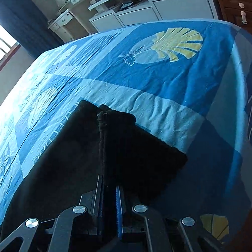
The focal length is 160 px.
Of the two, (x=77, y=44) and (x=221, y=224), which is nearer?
(x=221, y=224)

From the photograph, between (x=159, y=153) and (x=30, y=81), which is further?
(x=30, y=81)

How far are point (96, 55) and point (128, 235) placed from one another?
1.252 ft

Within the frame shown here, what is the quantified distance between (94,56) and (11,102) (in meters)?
0.741

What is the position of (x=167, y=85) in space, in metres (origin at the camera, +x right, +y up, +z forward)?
(0.051, 0.050, 0.180)

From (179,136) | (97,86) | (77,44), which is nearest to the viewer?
(179,136)

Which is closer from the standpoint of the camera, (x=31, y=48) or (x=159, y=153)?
(x=159, y=153)

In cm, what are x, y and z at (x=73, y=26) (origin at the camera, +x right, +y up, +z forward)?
(-78.9, 162.5, 199.7)

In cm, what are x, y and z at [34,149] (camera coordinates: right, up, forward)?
(-17.7, -4.3, 25.9)

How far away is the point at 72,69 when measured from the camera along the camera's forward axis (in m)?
0.390

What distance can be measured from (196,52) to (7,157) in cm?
50.4

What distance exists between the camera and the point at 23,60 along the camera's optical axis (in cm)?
231.7

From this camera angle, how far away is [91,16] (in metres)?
1.684

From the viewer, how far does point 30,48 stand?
7.273 ft

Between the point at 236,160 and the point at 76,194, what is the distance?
154mm

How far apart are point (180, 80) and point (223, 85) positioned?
5.3 centimetres

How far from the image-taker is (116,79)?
24.0cm

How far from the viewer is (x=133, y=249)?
9.6 centimetres

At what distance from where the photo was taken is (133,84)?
0.700ft

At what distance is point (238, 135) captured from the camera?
0.351 feet

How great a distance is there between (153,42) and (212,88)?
0.162 m

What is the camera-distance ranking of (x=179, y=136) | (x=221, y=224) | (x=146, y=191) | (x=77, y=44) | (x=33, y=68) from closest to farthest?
1. (x=221, y=224)
2. (x=146, y=191)
3. (x=179, y=136)
4. (x=77, y=44)
5. (x=33, y=68)

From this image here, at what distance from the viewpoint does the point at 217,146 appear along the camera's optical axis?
0.371ft
